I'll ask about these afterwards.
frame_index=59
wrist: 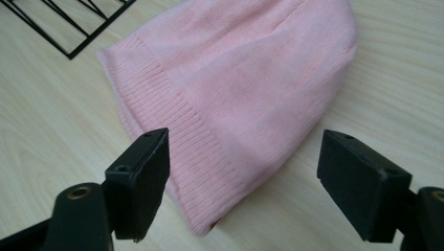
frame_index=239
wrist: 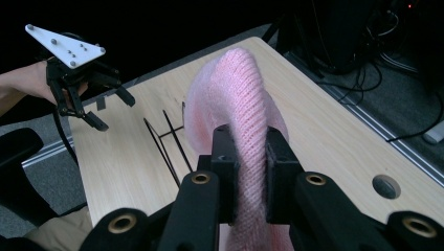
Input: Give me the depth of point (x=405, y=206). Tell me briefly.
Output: Maybe 416 millimeters.
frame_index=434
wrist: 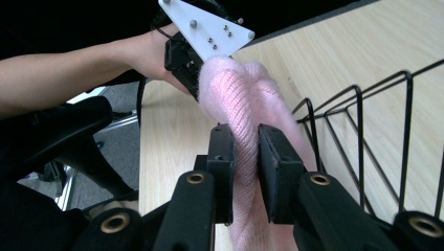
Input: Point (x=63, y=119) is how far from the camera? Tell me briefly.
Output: The camera is 434 millimeters from point (x=63, y=119).
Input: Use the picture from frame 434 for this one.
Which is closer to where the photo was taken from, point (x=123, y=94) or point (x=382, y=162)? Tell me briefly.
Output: It's point (x=382, y=162).
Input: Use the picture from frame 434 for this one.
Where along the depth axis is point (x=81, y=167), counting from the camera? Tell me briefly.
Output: 517 millimeters, roughly.
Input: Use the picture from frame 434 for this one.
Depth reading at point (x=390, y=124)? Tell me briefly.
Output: It's about 307 millimeters away.
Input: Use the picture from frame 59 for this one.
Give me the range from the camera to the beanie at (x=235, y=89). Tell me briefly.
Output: Depth: 179 millimeters.
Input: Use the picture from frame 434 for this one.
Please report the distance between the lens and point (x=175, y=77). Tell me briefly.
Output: That's 270 millimeters.
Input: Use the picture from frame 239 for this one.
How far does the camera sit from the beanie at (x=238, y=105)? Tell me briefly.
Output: 91 millimeters, roughly.
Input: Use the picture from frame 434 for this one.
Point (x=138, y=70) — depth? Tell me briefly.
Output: The depth is 297 millimeters.
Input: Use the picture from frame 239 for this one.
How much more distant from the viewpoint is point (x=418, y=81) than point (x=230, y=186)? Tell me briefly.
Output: The gap is 1391 millimeters.
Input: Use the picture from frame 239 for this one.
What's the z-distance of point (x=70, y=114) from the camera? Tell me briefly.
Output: Somewhere near 354 millimeters.
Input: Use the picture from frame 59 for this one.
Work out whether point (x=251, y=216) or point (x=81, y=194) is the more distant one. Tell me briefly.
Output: I think point (x=251, y=216).
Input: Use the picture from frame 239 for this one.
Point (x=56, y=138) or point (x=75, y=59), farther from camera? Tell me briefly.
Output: The farther one is point (x=56, y=138).
